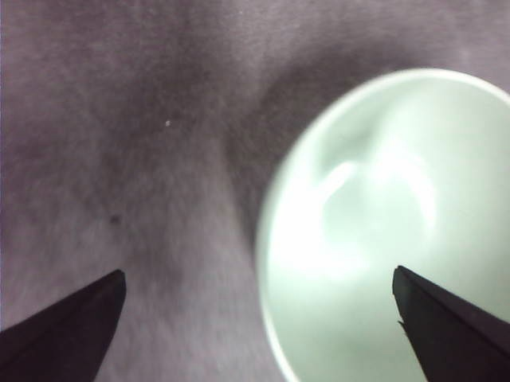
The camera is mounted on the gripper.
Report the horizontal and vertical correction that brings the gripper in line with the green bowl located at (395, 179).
right 6.7 cm / up 1.3 cm

